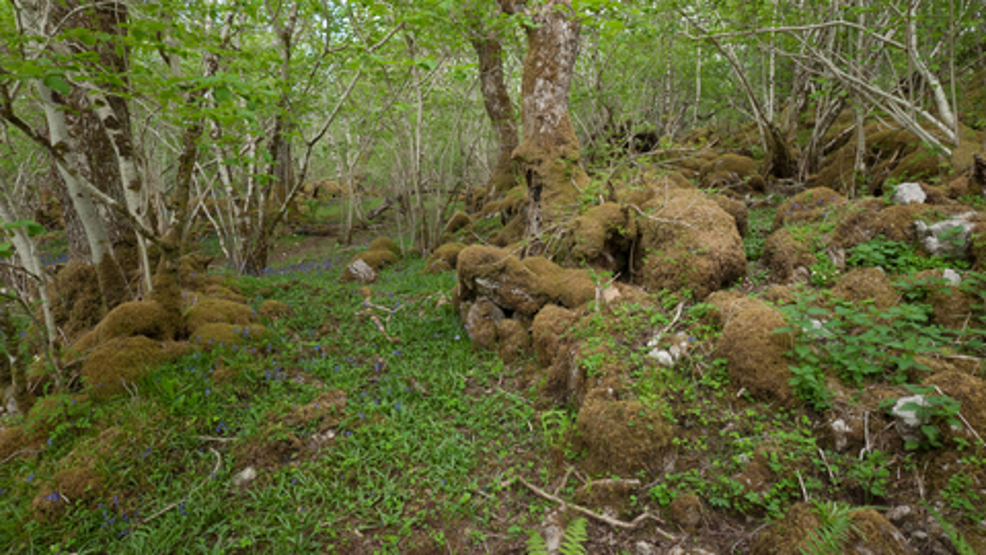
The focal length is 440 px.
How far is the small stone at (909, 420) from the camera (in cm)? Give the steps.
Edge pixels: (908, 395), (908, 441)
Actual span ≈ 24.9 cm
Span in the image = 441 - 395 = 46 px
Distance from the camera = focal length · actual span / span in the image = 440 · 24.9 / 46 = 238.2 cm
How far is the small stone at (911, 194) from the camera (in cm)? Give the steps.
Edge pixels: (892, 194), (926, 194)
Actual span ≈ 33.7 cm
Span in the image = 926 - 892 = 34 px
Distance from the camera = focal length · actual span / span in the image = 440 · 33.7 / 34 = 436.1 cm
